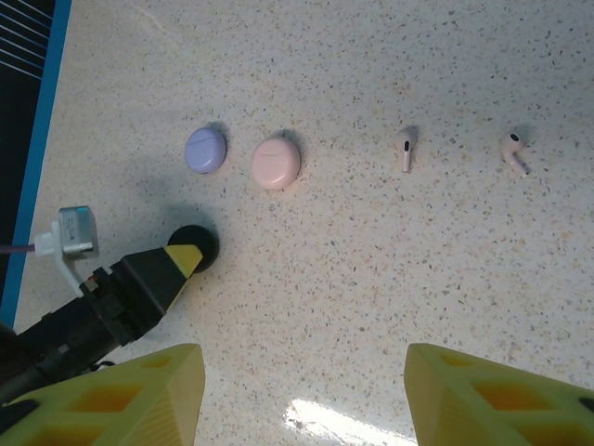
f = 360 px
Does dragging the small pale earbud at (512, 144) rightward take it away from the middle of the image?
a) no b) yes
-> b)
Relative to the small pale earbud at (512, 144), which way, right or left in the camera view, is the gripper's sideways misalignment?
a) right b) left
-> b)
